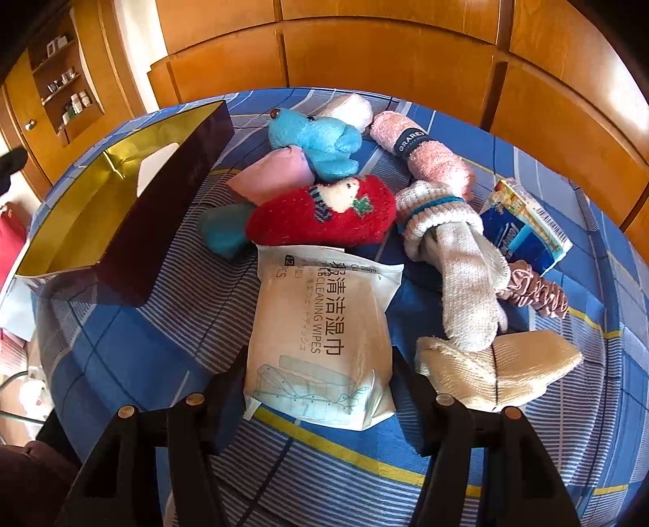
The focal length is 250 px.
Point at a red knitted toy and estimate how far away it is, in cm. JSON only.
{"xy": [350, 213], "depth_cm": 13.9}
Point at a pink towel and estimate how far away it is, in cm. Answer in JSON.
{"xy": [282, 171], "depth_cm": 16.6}
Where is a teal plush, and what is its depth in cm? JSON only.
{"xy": [222, 226], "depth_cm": 15.6}
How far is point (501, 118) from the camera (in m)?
0.254
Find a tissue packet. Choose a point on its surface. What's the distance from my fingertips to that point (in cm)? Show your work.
Where the fingertips would meet: at (321, 351), depth ≈ 12.9 cm
Tissue packet: at (321, 346), depth ≈ 10.4 cm
Ahead = object depth − fingertip depth = 10.4 − 12.9 = -2.5 cm
Right of the fingertips ≈ 0.0 cm
Down from the fingertips ≈ -0.9 cm
Total distance = √(ahead² + right² + down²) = √((-2.5)² + 0.0² + (-0.9)²) = 2.7 cm
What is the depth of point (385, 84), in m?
0.315
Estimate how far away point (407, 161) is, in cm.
19.7
